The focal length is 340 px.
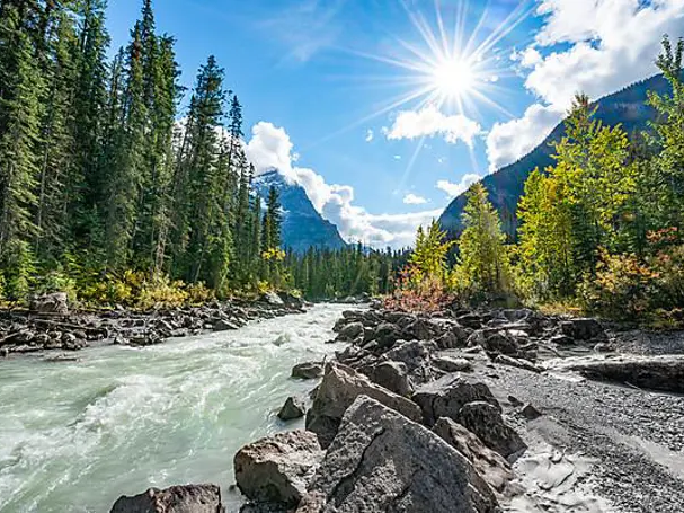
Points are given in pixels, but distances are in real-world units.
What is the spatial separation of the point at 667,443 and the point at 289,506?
13.6ft

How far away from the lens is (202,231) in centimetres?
3115

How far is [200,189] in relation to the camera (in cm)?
3173

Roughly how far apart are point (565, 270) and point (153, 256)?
93.8ft

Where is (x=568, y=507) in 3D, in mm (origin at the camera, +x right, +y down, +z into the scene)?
(1797, 2006, 2799)

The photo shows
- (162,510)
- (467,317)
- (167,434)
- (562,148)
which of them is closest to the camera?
(162,510)

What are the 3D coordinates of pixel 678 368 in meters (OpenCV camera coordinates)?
(5.59, 1.86, 5.94)

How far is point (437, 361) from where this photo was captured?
7595 millimetres

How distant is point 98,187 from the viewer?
24.6 metres

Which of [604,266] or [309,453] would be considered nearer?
[309,453]

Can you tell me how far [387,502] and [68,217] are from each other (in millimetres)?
26824

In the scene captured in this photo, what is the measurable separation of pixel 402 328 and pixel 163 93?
2967 centimetres

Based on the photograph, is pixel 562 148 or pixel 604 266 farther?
pixel 562 148

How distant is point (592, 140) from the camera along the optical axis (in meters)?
21.7

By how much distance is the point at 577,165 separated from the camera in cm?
2216

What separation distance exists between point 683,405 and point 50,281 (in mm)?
21683

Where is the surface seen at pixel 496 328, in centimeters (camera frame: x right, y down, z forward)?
(506, 239, 1147)

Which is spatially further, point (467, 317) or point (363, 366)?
point (467, 317)

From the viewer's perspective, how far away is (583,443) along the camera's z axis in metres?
3.84

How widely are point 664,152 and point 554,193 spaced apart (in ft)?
17.5

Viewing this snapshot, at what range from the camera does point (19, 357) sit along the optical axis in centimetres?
894

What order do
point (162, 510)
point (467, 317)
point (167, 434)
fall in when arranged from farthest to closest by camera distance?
point (467, 317) > point (167, 434) > point (162, 510)

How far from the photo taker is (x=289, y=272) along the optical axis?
6679cm
